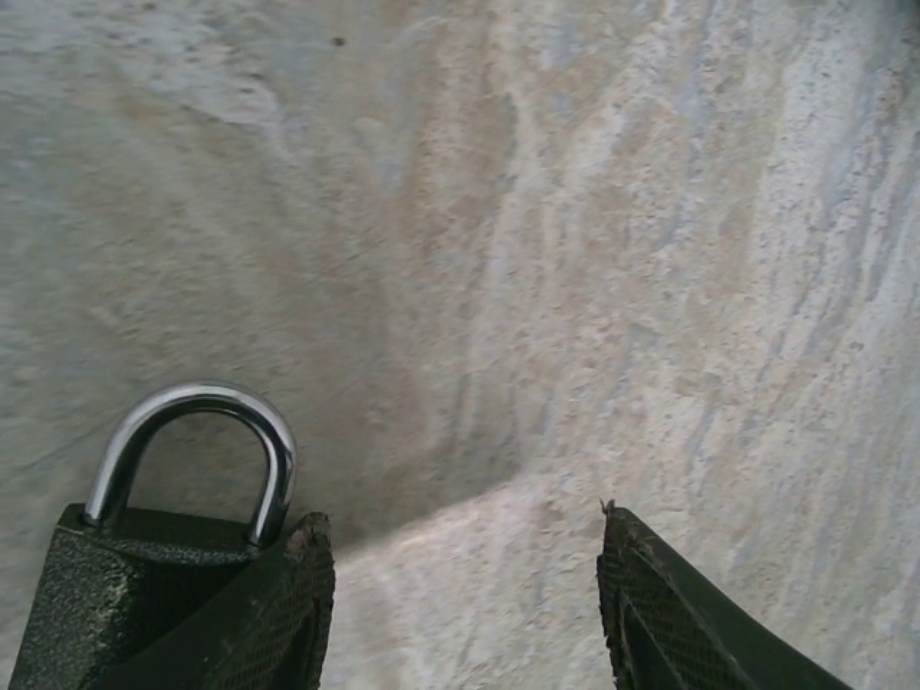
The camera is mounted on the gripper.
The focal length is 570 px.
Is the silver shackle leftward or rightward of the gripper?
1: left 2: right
1: left
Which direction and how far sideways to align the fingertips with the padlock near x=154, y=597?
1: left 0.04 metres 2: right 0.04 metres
1: left 0.04 metres
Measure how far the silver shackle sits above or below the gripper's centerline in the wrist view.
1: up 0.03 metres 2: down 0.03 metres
1: up 0.03 metres
